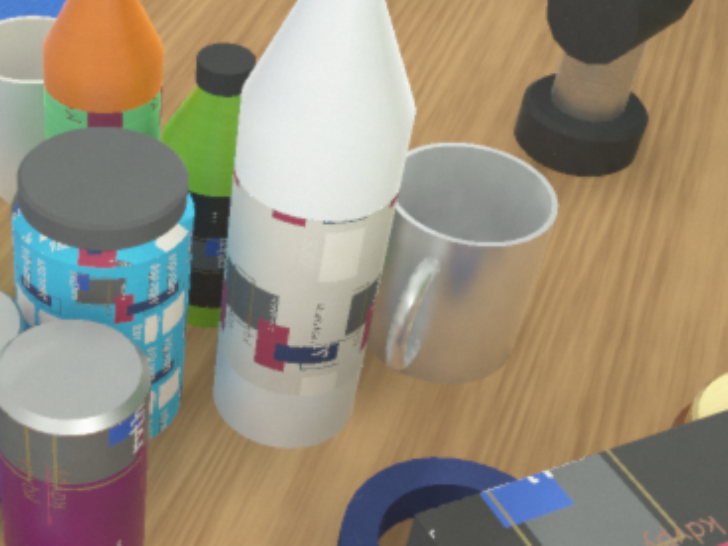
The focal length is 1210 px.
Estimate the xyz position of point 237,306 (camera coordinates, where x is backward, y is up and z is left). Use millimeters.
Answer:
(-584, -16, 61)

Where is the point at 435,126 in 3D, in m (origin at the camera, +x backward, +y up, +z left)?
(-0.878, 0.103, -0.048)

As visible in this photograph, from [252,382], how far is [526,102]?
1.128 ft

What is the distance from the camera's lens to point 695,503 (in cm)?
37.5

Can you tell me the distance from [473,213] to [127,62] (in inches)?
8.53

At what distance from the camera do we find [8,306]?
0.54 metres

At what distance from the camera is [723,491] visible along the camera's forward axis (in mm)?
381

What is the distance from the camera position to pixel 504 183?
0.69m

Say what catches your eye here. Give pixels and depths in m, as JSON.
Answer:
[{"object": "can", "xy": [72, 455], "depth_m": 0.468}, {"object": "mug", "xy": [455, 271], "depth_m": 0.631}, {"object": "jar", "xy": [110, 245], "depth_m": 0.518}]

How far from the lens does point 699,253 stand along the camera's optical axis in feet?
2.65

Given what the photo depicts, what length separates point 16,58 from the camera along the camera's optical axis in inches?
29.03

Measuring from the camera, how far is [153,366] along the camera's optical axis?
22.69 inches

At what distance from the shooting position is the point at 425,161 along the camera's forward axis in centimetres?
68.5
